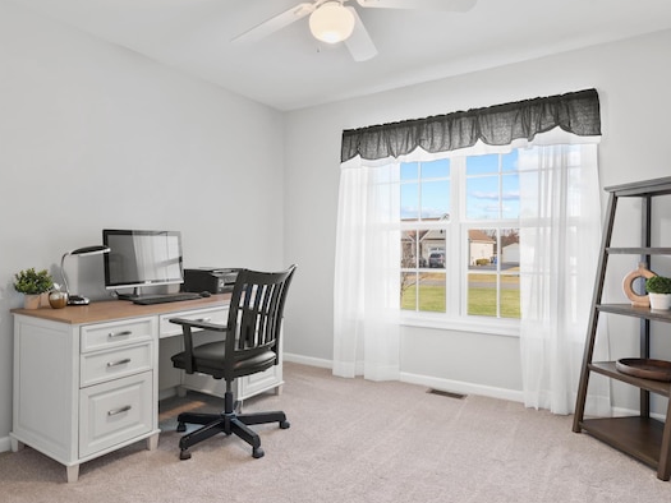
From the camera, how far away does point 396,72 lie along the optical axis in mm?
3450

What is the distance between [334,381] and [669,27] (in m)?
3.41

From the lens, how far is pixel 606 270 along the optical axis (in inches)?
118

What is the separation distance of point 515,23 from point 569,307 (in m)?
1.89

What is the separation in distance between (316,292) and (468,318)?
1.44 m

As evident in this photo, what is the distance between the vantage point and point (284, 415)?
273 cm

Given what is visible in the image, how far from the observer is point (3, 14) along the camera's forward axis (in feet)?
7.81

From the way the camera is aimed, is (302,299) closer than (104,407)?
No

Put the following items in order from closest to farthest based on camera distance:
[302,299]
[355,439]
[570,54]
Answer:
[355,439], [570,54], [302,299]

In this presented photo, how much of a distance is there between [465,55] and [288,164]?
6.48ft

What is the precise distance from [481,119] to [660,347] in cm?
195

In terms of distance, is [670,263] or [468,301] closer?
[670,263]

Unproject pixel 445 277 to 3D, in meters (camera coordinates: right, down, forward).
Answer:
(0.91, 0.22, 3.68)

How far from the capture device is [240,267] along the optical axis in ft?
13.0

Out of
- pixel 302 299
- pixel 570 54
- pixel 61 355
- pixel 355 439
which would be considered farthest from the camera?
pixel 302 299

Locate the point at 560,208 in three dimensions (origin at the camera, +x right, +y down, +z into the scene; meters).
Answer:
(1.55, -0.30, 3.08)

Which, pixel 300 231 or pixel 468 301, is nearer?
pixel 468 301

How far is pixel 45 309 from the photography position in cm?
239

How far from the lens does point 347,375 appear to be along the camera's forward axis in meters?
3.87

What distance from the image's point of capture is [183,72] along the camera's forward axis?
11.2 feet

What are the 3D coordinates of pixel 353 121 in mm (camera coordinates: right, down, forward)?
(162, -1194, 4035)

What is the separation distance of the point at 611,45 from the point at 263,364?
3.07 metres

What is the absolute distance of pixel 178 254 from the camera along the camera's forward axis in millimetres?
3128
